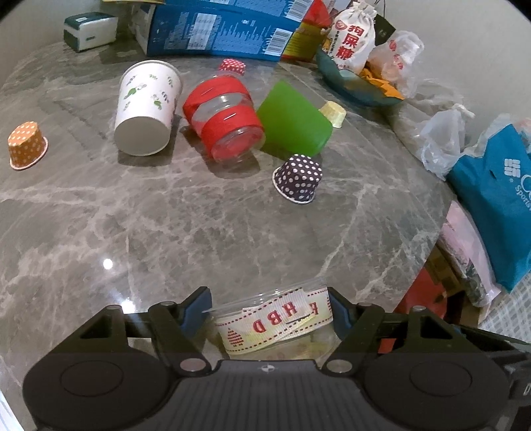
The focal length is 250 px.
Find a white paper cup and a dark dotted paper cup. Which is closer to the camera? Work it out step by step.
White paper cup: pixel (152, 84), depth ~ 17.6 cm
Dark dotted paper cup: pixel (295, 180), depth ~ 23.3 cm
Compare the depths: 17.6 < 23.3
Closer: white paper cup
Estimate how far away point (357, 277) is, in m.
0.233
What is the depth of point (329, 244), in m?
0.239
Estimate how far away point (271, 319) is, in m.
0.127
